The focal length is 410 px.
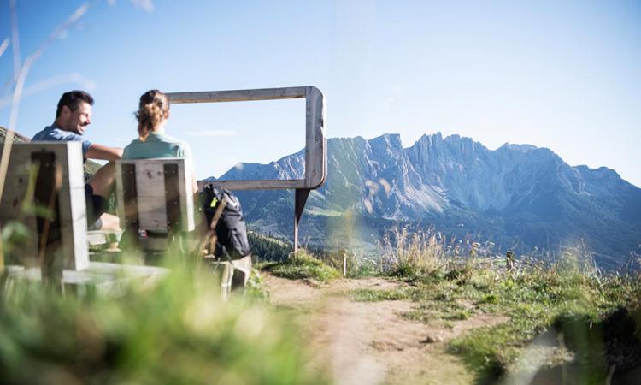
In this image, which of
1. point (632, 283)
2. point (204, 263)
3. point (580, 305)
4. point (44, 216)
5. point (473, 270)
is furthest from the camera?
point (473, 270)

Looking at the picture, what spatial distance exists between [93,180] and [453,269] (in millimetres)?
6012

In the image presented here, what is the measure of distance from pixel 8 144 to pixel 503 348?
3.61 meters

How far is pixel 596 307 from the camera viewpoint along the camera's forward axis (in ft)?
15.5

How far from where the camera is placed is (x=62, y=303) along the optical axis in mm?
1145

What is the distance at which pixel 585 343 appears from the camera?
3.26 metres

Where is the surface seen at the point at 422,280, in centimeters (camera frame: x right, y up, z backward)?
(175, -150, -704)

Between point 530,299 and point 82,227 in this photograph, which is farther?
point 530,299

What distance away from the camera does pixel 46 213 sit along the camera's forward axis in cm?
153

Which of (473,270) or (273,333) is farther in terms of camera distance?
(473,270)

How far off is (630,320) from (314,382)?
3393 millimetres

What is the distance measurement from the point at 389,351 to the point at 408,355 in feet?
0.56

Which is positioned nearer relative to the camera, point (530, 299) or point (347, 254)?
point (530, 299)

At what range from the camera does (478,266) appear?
777 cm

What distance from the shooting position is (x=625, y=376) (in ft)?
8.99

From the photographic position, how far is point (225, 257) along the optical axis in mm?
3270

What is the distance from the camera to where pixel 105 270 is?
1.76 metres

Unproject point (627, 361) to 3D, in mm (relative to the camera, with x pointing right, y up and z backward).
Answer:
(2120, -1165, -2838)

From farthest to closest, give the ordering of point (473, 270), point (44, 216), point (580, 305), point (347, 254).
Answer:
point (347, 254) → point (473, 270) → point (580, 305) → point (44, 216)

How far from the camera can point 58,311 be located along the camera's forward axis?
1104mm

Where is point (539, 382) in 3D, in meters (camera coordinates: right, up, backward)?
(1.50, -1.30, -2.82)

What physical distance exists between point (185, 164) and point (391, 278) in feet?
17.7

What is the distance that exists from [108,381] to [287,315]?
3.14 feet
